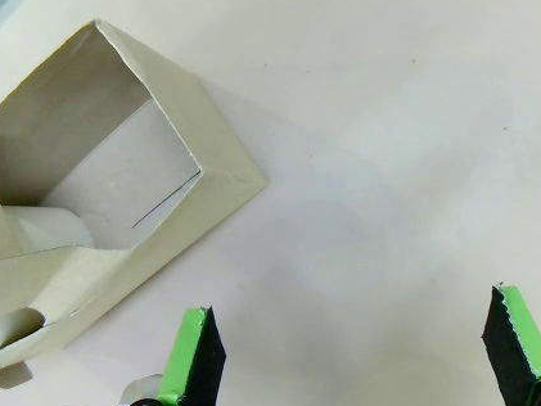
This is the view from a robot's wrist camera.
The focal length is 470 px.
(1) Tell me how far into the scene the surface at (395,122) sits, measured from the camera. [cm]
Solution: Roughly 23.3 cm from the viewpoint.
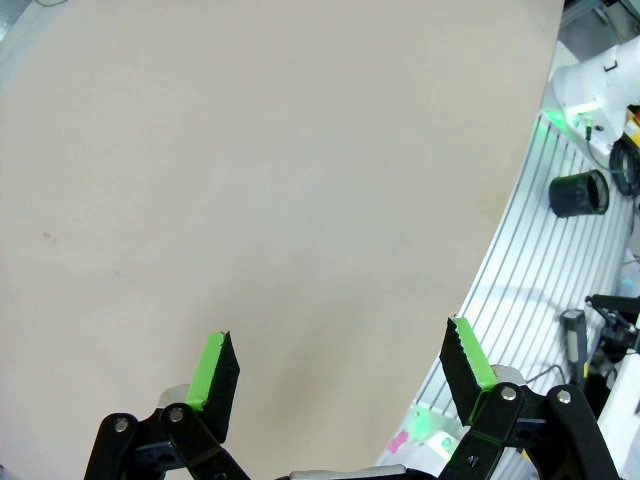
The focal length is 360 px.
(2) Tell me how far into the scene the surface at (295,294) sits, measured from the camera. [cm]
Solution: Roughly 35.7 cm from the viewpoint.
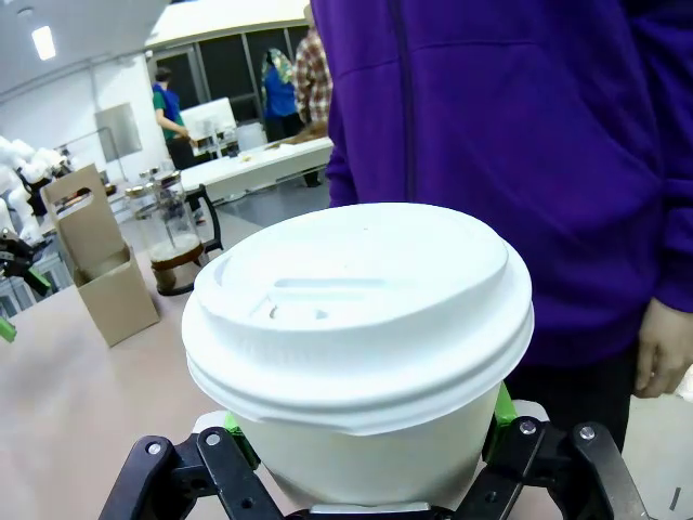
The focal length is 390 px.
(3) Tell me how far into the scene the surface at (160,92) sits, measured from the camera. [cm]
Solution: Roughly 362.7 cm from the viewpoint.
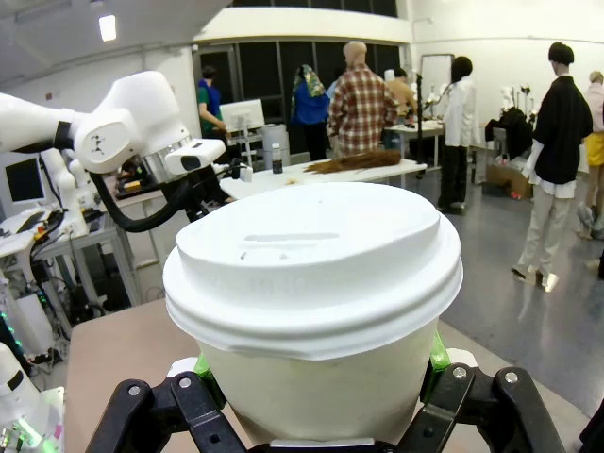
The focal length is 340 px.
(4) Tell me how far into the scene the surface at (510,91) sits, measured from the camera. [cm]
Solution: Roughly 424.6 cm from the viewpoint.
